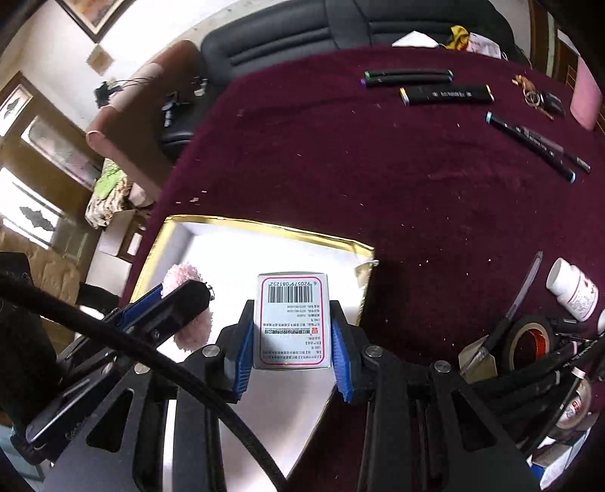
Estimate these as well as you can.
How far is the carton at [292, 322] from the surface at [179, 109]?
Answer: About 134.5 centimeters.
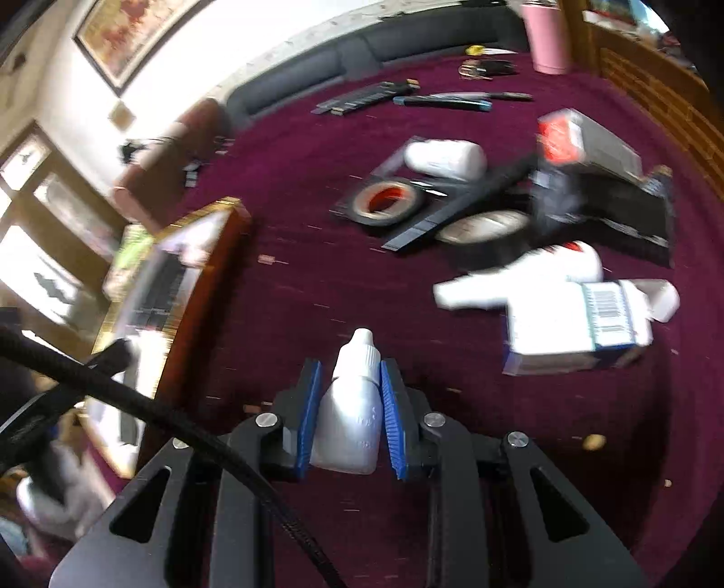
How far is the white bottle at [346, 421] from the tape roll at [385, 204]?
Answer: About 18.7 centimeters.
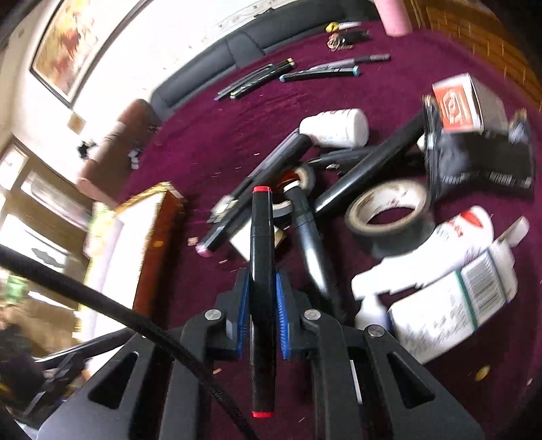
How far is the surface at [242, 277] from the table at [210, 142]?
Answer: About 28.9 centimeters.
